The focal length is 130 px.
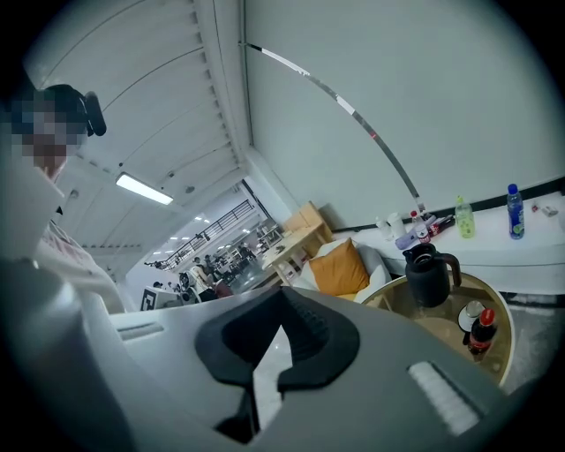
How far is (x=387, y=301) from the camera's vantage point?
0.49 metres

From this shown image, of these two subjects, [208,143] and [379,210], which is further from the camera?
[208,143]

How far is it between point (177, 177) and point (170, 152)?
2.094ft

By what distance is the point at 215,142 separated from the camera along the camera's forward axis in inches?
82.44

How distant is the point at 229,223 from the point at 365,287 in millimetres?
4340

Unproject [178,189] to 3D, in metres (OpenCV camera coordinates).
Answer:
(-2.207, -0.672, 2.385)

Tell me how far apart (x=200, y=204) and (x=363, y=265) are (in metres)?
3.57

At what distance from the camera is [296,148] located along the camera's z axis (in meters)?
1.34

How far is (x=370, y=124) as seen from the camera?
1.887 ft

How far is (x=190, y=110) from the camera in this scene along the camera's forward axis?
126.4 centimetres

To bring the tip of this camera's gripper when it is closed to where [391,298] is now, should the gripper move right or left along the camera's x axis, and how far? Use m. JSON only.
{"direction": "right", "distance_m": 0.533}

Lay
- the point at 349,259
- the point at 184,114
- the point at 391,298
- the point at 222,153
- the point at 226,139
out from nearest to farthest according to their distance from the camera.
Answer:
the point at 391,298
the point at 349,259
the point at 184,114
the point at 226,139
the point at 222,153

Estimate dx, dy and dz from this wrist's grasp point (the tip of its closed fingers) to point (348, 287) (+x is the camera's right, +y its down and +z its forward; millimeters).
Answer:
(492, 438, 760)

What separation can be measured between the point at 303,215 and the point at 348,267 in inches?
40.42

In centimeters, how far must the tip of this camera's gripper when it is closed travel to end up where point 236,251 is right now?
444.1

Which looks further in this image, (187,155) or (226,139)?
(226,139)

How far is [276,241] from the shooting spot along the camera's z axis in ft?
11.12

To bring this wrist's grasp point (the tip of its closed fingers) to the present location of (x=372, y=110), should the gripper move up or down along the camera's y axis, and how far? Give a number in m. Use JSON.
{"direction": "up", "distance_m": 0.641}

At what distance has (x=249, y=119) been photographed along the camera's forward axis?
1.77m

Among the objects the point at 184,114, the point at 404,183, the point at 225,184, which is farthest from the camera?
the point at 225,184

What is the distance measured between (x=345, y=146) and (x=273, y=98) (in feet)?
2.97

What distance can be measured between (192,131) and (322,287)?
264.3 cm

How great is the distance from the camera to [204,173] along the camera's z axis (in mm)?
2588

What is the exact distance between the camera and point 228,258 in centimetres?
416.7

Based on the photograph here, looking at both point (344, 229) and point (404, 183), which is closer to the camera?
point (404, 183)

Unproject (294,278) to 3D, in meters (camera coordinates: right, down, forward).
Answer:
(0.199, 0.964, 2.120)

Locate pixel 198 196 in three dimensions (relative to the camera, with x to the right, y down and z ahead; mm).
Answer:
(-2162, -629, 3065)
